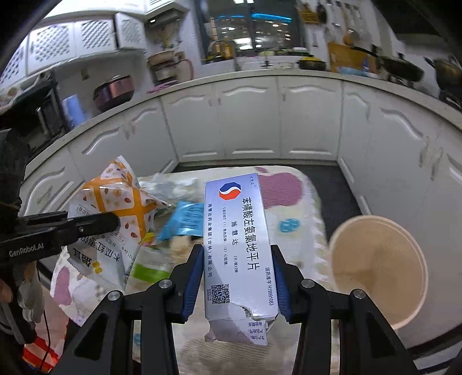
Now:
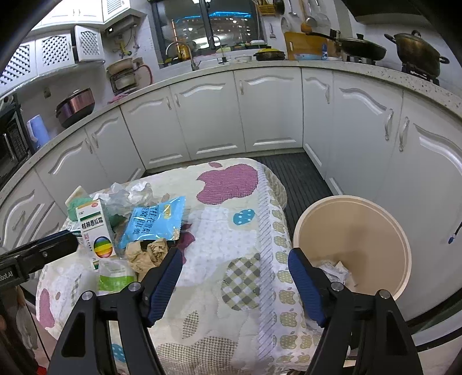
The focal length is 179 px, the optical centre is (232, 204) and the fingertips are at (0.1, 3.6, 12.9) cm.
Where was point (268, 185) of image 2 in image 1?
[313, 198]
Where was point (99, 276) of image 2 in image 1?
[135, 264]
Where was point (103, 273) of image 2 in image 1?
[139, 261]
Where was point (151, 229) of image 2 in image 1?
[198, 226]
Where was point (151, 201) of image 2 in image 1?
[196, 197]
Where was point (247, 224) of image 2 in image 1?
[292, 233]
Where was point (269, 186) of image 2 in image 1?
[313, 199]
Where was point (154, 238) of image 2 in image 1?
[201, 235]
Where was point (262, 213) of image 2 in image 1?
[307, 224]
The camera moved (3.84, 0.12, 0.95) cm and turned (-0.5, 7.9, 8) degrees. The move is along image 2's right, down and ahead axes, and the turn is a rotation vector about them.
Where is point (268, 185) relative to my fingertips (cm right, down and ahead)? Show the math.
Match in image 1: (313, 198)
Lens distortion: too large to triangulate
Estimated depth ~ 32.8 cm
Right of the camera ~ 6.9 cm
Down from the camera ~ -3.6 cm
Offset = (right, down, depth) - fingertips = (6.9, -3.6, 32.8) - (0.1, 3.6, 12.9) = (6.8, -7.2, 19.9) cm
Between the fingers? no
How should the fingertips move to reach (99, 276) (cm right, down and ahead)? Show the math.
Match in image 1: (135, 264)
Lens distortion: too large to triangulate
Estimated depth ~ 18.1 cm
Right of the camera ~ -18.5 cm
Down from the camera ~ 10.0 cm
Offset = (right, down, depth) - fingertips = (-18.5, 10.0, 18.1) - (0.1, 3.6, 12.9) = (-18.6, 6.4, 5.2) cm
Between the fingers? no
